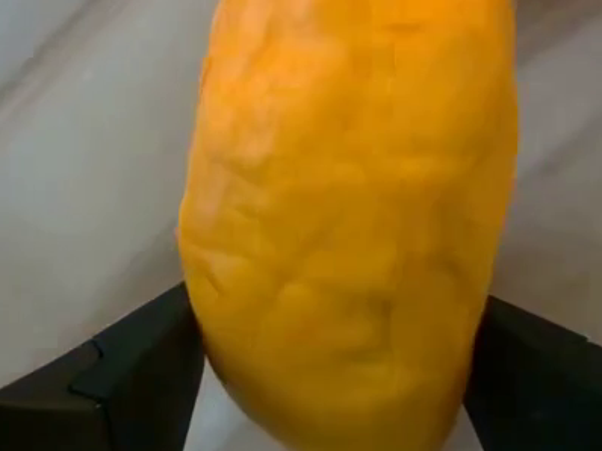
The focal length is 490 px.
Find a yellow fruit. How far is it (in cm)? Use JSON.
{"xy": [354, 147], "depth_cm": 6.6}
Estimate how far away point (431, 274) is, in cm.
7.0
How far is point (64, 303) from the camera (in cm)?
12.5
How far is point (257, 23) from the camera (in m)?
0.071
